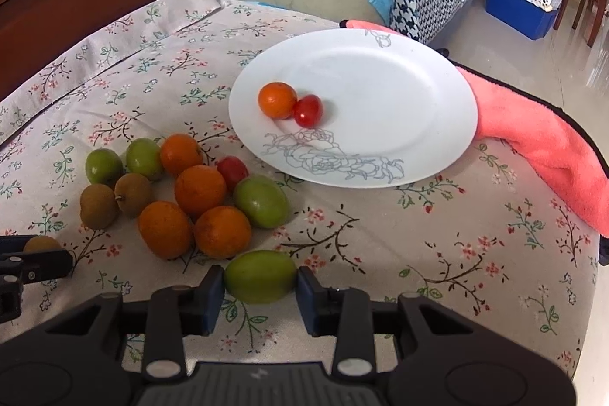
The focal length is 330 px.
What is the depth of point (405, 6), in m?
0.393
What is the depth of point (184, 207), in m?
0.192
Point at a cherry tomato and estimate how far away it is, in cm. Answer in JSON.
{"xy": [307, 109], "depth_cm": 23.3}
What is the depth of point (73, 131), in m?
0.284
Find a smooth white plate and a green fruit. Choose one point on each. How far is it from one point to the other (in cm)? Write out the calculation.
Smooth white plate: pixel (399, 109), depth ≈ 24.1 cm
Green fruit: pixel (261, 276), depth ≈ 13.4 cm
Difference in the image plane ≈ 15.6 cm
Depth difference = 24.1 − 13.4 = 10.7 cm
Total distance = √(difference in the image plane² + depth difference²) = √(15.6² + 10.7²) = 18.9 cm
